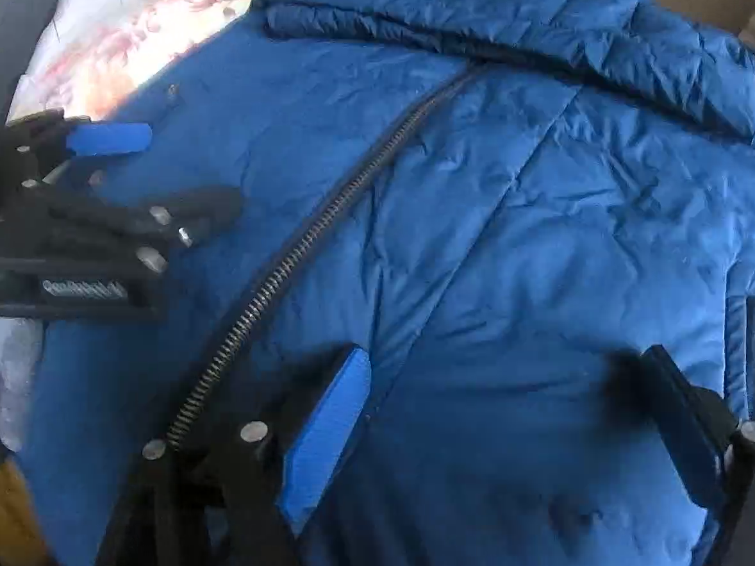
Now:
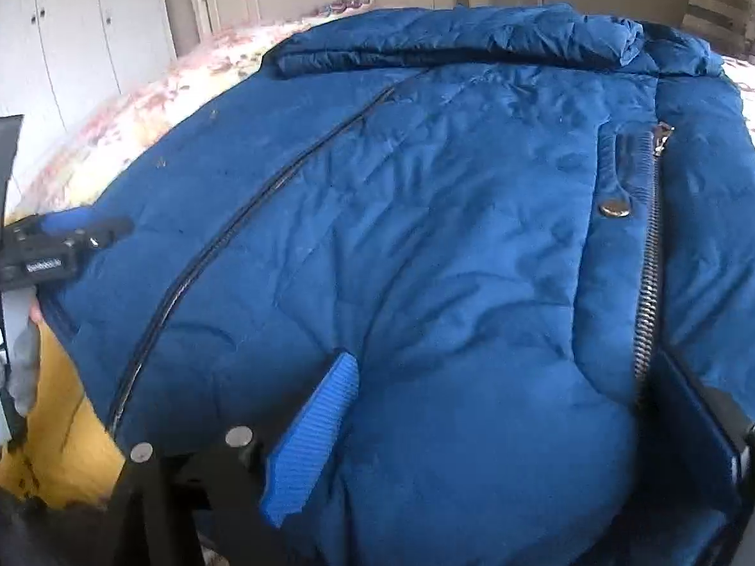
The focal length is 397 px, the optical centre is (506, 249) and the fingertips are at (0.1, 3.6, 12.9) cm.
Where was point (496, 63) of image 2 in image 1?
[577, 85]
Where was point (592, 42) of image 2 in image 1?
[723, 101]
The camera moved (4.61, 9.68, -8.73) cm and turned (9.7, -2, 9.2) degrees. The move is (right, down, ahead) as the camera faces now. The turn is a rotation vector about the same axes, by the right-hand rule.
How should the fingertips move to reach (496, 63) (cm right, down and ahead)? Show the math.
In image 1: (577, 85)
Lens distortion: too large to triangulate
Depth ≈ 30.6 cm
Right of the camera ≈ -0.8 cm
Down from the camera ≈ -15.6 cm
Offset = (right, down, depth) − fingertips = (-0.8, -15.6, 30.6) − (0.1, 3.6, 12.9) = (-0.9, -19.2, 17.7) cm
Is that point where the fingertips would close? no
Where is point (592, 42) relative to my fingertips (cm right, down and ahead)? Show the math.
In image 1: (723, 101)
Lens distortion: too large to triangulate
Depth ≈ 28.8 cm
Right of the camera ≈ 7.1 cm
Down from the camera ≈ -16.9 cm
Offset = (right, down, depth) − fingertips = (7.1, -16.9, 28.8) − (0.1, 3.6, 12.9) = (7.0, -20.5, 15.9) cm
Is that point where the fingertips would close? no
